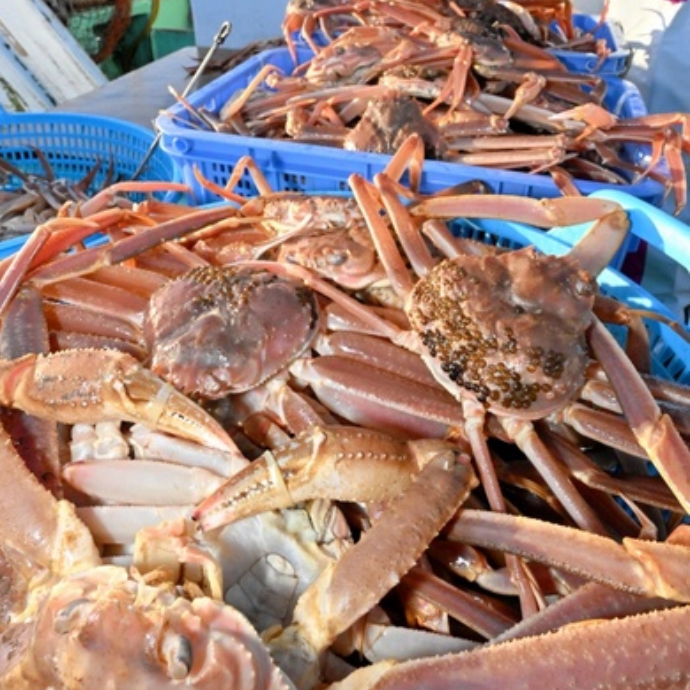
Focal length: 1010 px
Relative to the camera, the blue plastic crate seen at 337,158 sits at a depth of 97 cm.
